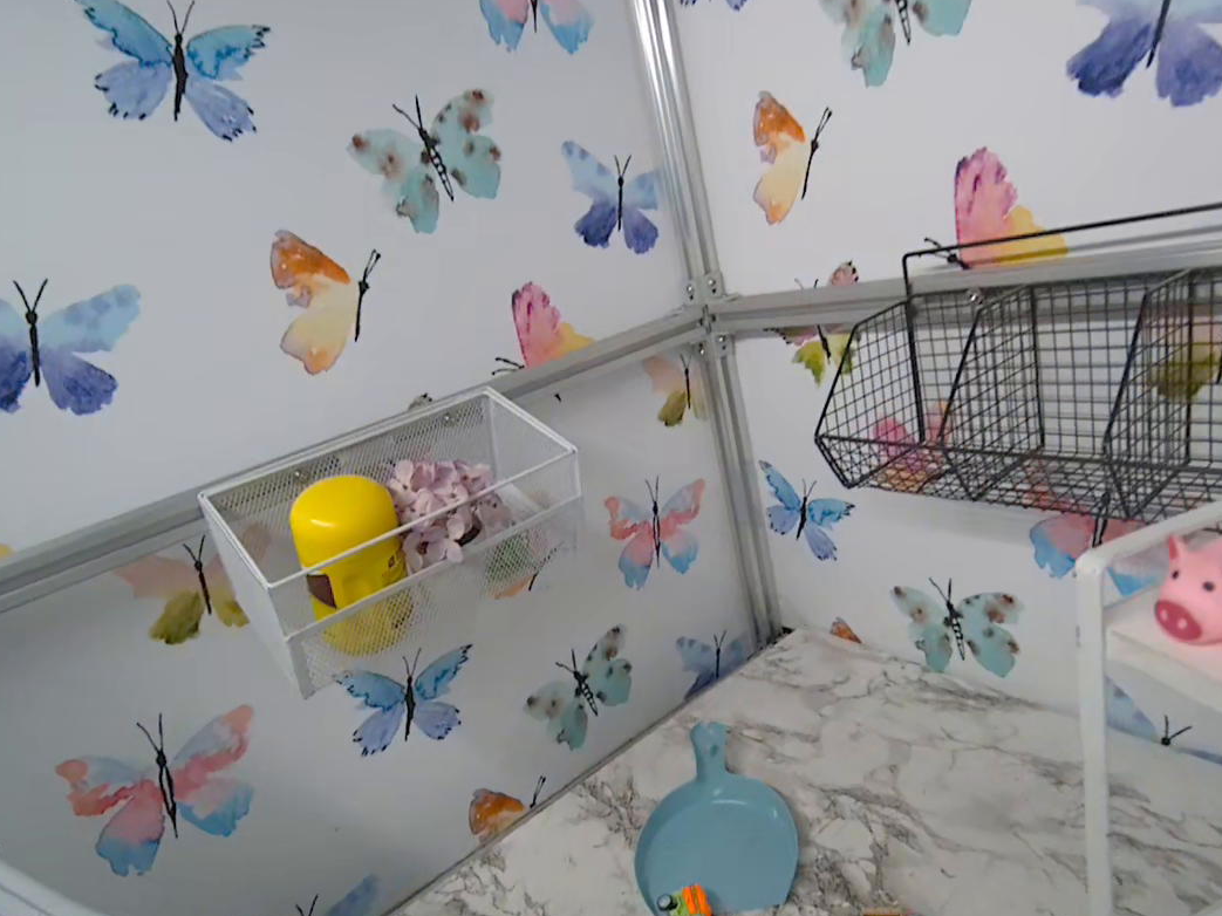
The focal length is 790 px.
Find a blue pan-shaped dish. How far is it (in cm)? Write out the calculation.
Location: (723, 828)
Edge pixels: (717, 723), (717, 913)
Size in pixels = 913 - 723 = 190 px
True size ≈ 17.8 cm
Distance = focal length · true size / size in pixels = 790 · 17.8 / 190 = 74.0 cm
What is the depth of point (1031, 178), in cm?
61.3
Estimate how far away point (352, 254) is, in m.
0.72
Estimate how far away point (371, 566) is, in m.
0.57
